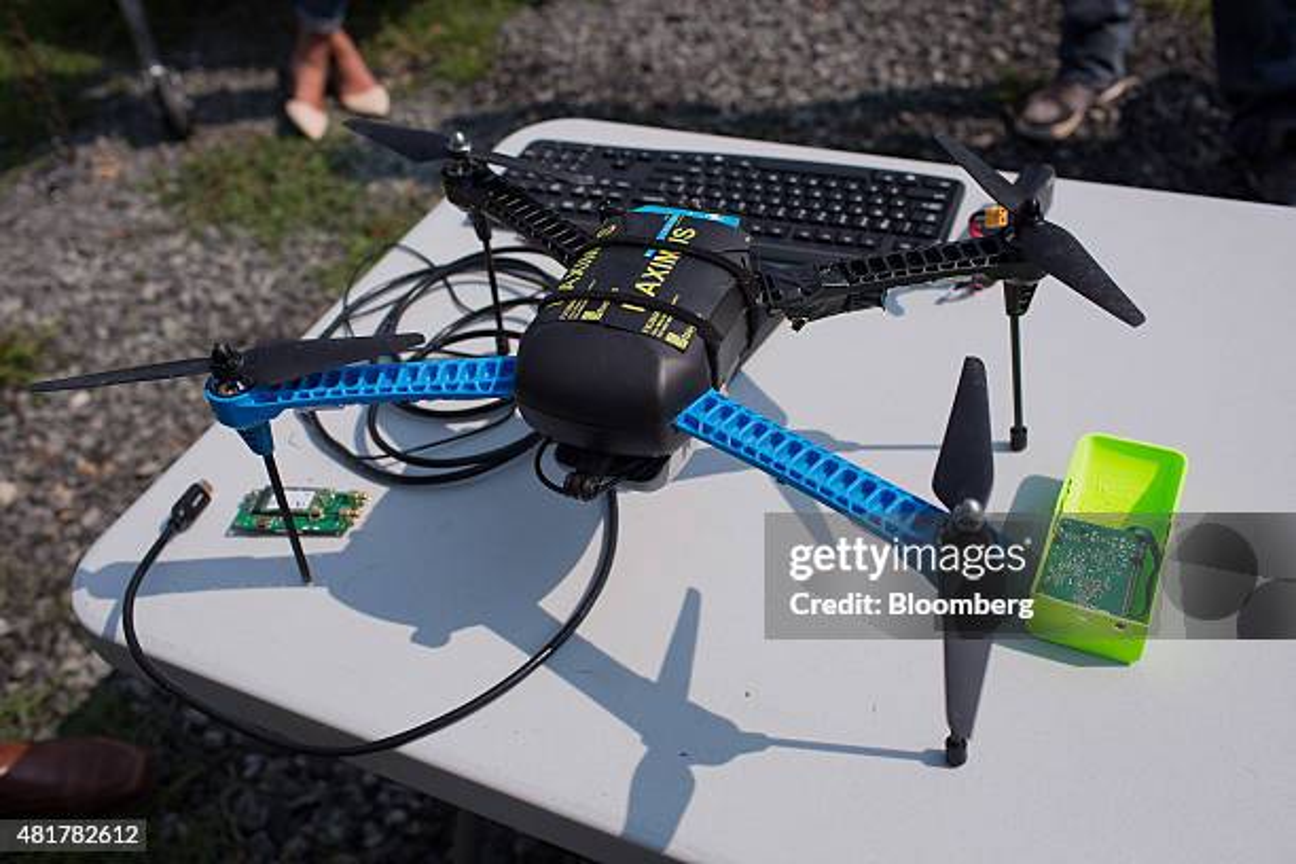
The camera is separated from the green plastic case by 39 in.
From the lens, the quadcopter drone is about 37 in away.
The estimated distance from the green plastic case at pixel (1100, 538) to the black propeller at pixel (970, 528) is 7 in.
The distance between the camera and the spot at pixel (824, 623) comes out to 39 in.
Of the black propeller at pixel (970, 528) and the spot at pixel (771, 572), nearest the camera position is the black propeller at pixel (970, 528).
